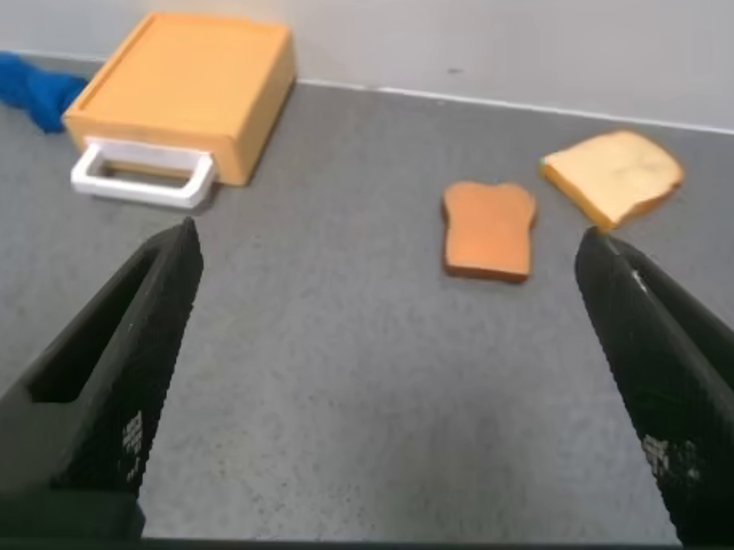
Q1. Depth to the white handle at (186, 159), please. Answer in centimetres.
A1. 55.5 cm.

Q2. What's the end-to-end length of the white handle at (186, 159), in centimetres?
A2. 15.1 cm.

